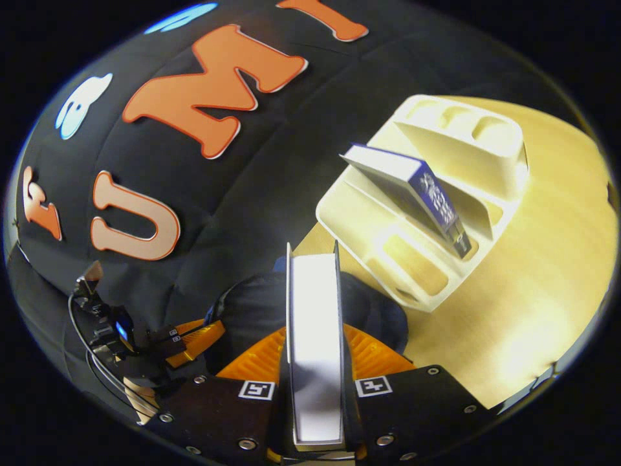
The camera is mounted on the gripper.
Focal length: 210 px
1. So which is further, pixel <161, 246> or pixel <433, 349>?
A) pixel <161, 246>
B) pixel <433, 349>
A) pixel <161, 246>
2. What's the distance from my viewpoint to pixel <345, 107>?
A) 43.6 centimeters
B) 84.8 centimeters
C) 22.4 centimeters
A) 43.6 centimeters
3. What distance is pixel <420, 125> from the camera at?
A) 27.4 centimeters
B) 6.9 centimeters
C) 13.7 centimeters
A) 27.4 centimeters
4. Between pixel <370, 219> and pixel <337, 356>, which is at greater depth?
A) pixel <337, 356>
B) pixel <370, 219>
B) pixel <370, 219>
